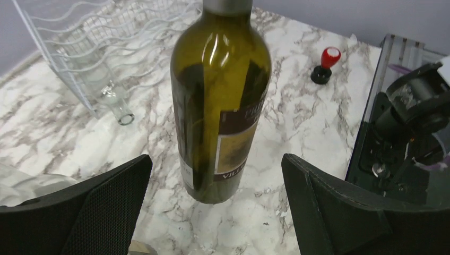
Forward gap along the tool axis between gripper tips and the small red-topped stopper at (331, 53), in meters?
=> About 0.324 m.
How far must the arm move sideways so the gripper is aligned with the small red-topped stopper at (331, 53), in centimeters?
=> Right 21.8 cm.
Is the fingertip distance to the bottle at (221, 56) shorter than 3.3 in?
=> Yes.
